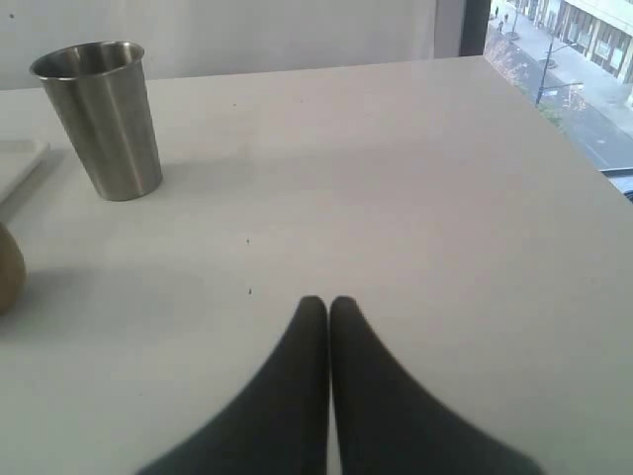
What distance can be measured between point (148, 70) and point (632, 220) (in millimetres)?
675

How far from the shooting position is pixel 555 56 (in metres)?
1.85

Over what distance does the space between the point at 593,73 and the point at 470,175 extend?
165.0 cm

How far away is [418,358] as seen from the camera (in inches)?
11.29

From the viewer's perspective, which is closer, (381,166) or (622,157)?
(381,166)

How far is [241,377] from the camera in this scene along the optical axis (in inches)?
11.08

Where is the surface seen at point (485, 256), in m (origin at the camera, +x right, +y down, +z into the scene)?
(0.124, 0.033, 0.359)

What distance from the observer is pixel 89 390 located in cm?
27.8

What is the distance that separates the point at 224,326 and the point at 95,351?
78 millimetres

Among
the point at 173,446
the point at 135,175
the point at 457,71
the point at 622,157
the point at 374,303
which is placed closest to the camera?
the point at 173,446

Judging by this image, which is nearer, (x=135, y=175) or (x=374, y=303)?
(x=374, y=303)

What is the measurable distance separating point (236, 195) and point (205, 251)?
0.08 m

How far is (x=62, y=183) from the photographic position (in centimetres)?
47.2

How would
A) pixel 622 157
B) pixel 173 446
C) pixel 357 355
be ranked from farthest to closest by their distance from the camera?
pixel 622 157
pixel 173 446
pixel 357 355

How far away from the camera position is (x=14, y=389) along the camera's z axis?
0.921 ft

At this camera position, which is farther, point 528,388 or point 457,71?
point 457,71

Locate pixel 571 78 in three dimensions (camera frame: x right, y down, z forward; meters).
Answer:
(0.955, -0.499, 1.841)

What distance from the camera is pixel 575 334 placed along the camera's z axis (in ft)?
0.97

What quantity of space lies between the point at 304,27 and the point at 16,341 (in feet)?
1.94

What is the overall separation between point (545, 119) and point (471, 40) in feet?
0.97

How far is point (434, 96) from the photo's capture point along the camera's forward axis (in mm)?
616

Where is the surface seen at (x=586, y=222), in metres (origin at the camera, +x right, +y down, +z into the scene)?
(0.213, 0.008, 0.388)

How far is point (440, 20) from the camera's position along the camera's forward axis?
759 millimetres
